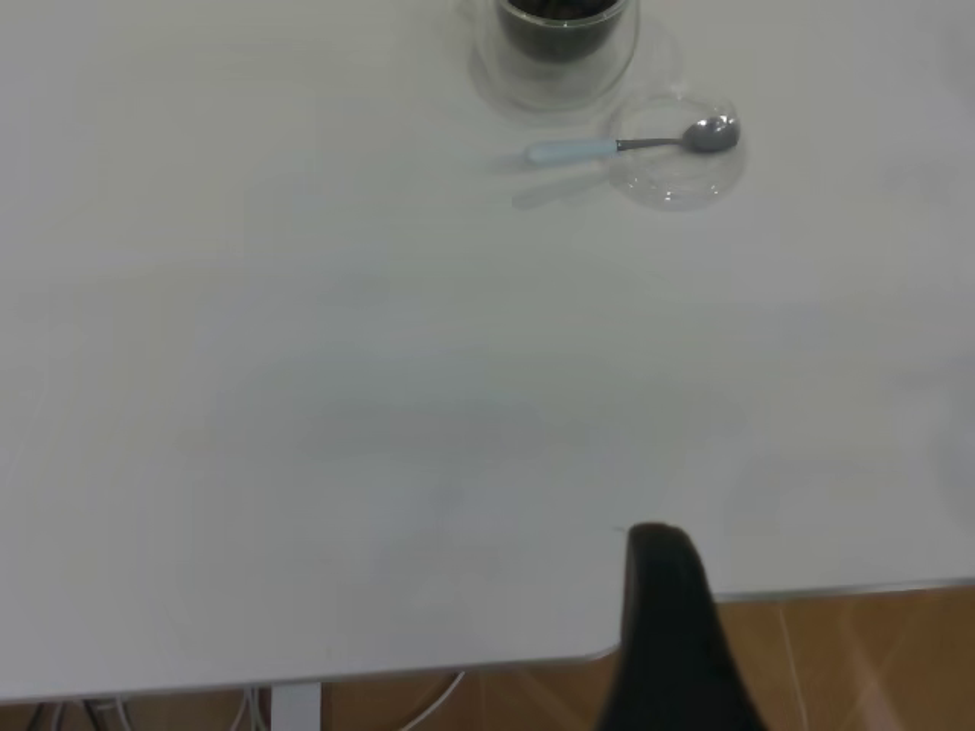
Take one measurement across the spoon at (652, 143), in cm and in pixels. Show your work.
Physical span ≈ 13.3 cm
Edges: (530, 162), (739, 130)
Span in pixels = √((739 − 530)² + (162 − 130)²) = 211 px
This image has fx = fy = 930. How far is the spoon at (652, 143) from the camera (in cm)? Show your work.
Depth = focal length × physical span ÷ span in pixels = 930 × 13.3 ÷ 211 = 58.6 cm
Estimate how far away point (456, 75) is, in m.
0.605
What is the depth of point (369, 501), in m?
0.484
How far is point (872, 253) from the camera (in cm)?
55.3
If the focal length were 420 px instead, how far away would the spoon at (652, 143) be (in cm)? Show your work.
Depth = focal length × physical span ÷ span in pixels = 420 × 13.3 ÷ 211 = 26.5 cm
